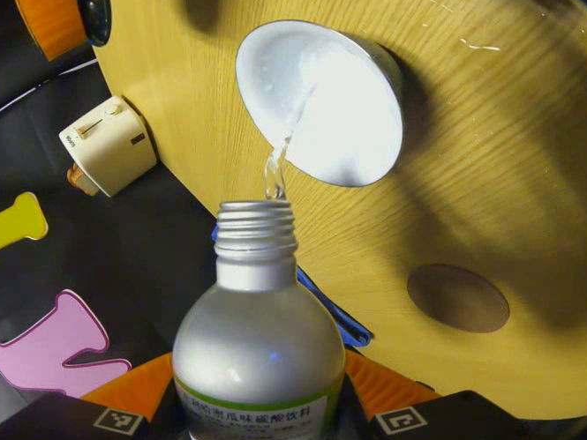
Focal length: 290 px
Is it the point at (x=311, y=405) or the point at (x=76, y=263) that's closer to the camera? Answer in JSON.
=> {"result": "point at (x=311, y=405)"}
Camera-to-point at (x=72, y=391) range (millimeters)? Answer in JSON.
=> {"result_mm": 261}
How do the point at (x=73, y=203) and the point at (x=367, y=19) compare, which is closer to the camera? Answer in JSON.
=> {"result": "point at (x=367, y=19)"}
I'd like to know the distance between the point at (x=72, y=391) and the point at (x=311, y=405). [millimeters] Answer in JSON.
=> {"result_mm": 469}
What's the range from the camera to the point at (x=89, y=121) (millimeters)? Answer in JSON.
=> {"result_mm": 395}
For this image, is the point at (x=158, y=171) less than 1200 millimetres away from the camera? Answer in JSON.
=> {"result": true}
